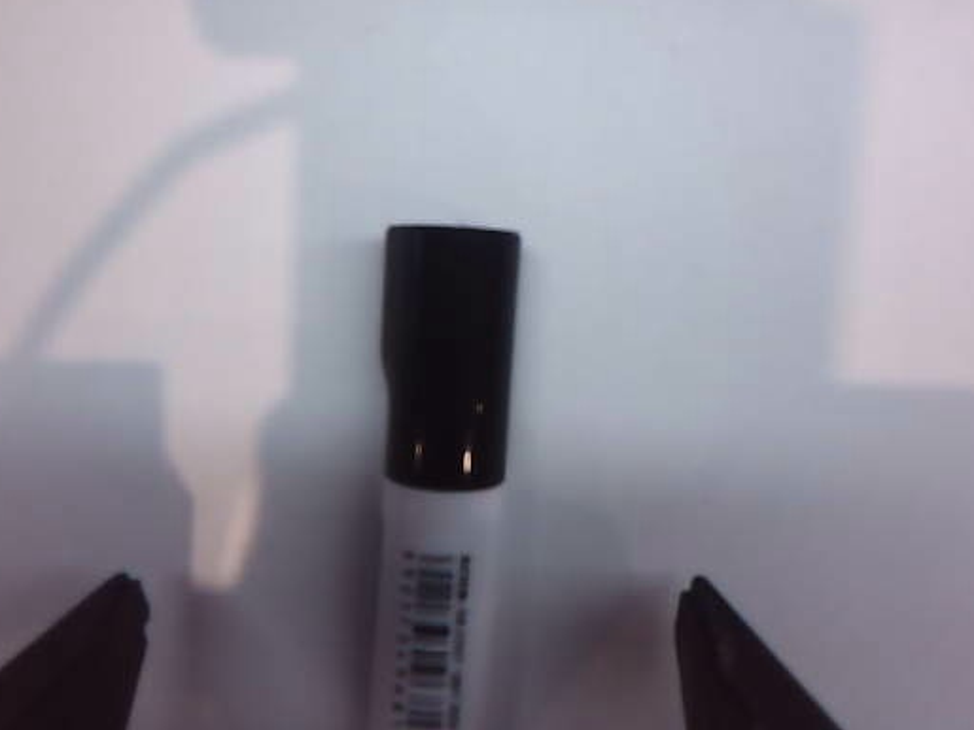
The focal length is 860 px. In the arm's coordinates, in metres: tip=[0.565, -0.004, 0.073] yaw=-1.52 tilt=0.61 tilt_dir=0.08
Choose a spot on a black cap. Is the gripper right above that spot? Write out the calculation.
Black cap: pixel (451, 277)
Where the gripper would land: (421, 596)
Gap right in the image ≈ 0.003 m
Gap up in the image ≈ 0.038 m
Image right, in the arm's axes = (cos(yaw), sin(yaw)) = (cos(-1.52), sin(-1.52)) = (0.051, -0.999)
Image up, in the arm's axes = (-sin(yaw), cos(yaw)) = (0.999, 0.051)
Move = gap right × image right + gap up × image up = 0.003 × (0.051, -0.999) + 0.038 × (0.999, 0.051) = (0.038, -0.001) m
New position = tip + move = (0.565, -0.004) + (0.038, -0.001) = (0.603, -0.005) m
Distance to move = √(0.038² + (-0.001)²) = 0.038 m
Lined up (within 0.02 m)? 0.038 ≥ 0.02, so no
